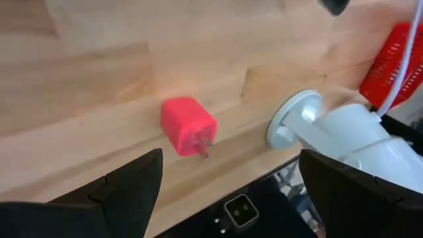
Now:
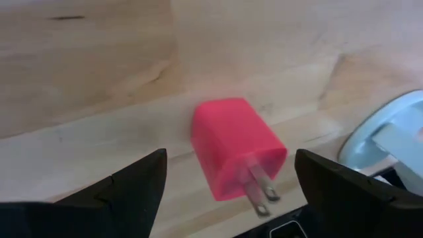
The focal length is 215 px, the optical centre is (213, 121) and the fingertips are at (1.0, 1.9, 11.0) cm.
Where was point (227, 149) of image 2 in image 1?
[182, 122]
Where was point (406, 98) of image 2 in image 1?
[300, 94]
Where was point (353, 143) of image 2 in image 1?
[272, 127]
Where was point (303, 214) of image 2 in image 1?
[249, 188]
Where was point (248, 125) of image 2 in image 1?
[194, 110]
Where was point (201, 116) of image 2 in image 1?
[167, 107]
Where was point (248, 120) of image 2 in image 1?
[194, 108]
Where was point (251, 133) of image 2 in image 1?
[195, 114]
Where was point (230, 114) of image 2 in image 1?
[184, 105]
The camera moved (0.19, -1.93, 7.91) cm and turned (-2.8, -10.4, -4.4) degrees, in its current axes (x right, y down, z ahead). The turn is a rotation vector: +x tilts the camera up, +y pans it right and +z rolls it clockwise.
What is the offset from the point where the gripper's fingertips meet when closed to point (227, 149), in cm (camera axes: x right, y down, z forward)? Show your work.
Same point in image 1: (182, 122)
Lens distortion: small
Corrected for the turn = (182, 122) rotated by (2.8, 10.4, 4.4) degrees = (222, 111)
Disparity in y = 111 - 149 = -38 px
Pixels from centre = 111 - 121 = -10 px
Depth = (focal length · move down - pixels from centre · move ahead) / disparity = (215 · (-1.93) - (-10) · 7.91) / (-38) = (-414.95 - (-79.1)) / (-38) = -335.85 / (-38) = 8.8 cm
Right of the camera = (x - centre x) · depth / focal length = (227 - 213) · 8.8 / 215 = 0.6 cm
Down from the camera = (y - centre y) · depth / focal length = (149 - 121) · 8.8 / 215 = 1.1 cm
From the fingertips = (right, down, depth) - fingertips = (0.6, 1.1, 8.8) - (1.0, 1.9, 11.0) = (-0.4, -0.8, -2.2) cm
Between the fingers? maybe
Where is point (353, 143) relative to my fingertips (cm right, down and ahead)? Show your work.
Same point in image 1: (272, 127)
Lens distortion: small
Corrected for the turn = (272, 127) rotated by (2.8, 10.4, 4.4) degrees = (316, 123)
Disparity in x = 316 - 353 = -37 px
Pixels from centre = 316 - 213 = 103 px
Depth = (focal length · move right - pixels from centre · move ahead) / disparity = (215 · 0.19 - 103 · 7.91) / (-37) = (40.85 - 814.73) / (-37) = -773.88 / (-37) = 20.9 cm
Right of the camera ≈ 13.8 cm
Down from the camera ≈ 2.2 cm
From the fingertips = (right, down, depth) - fingertips = (13.8, 2.2, 20.9) - (1.0, 1.9, 11.0) = (12.8, 0.3, 9.9) cm
Between the fingers? no
